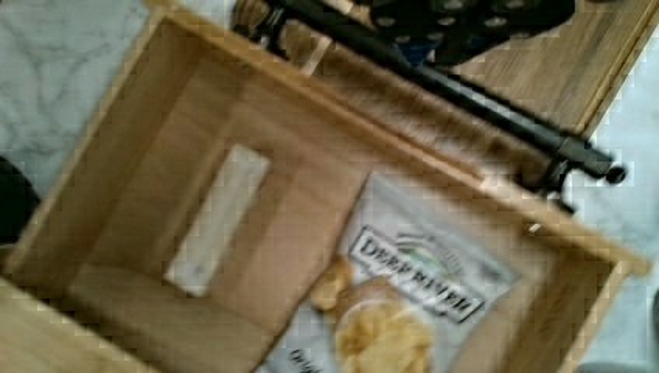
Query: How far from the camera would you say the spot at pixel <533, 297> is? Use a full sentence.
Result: The estimated depth of the spot at pixel <533, 297> from the camera is 37.6 cm.
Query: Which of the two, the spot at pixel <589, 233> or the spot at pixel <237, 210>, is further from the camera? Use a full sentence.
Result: Between the spot at pixel <589, 233> and the spot at pixel <237, 210>, the greater distance from the camera belongs to the spot at pixel <237, 210>.
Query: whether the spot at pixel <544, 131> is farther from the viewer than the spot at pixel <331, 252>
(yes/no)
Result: no
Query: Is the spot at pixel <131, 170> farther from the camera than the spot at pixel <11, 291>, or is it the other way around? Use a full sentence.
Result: Ranking the spot at pixel <131, 170> and the spot at pixel <11, 291> by depth, the farther comes out as the spot at pixel <131, 170>.
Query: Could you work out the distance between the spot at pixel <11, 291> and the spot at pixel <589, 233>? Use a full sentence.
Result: The direct distance between the spot at pixel <11, 291> and the spot at pixel <589, 233> works out to 35.8 cm.
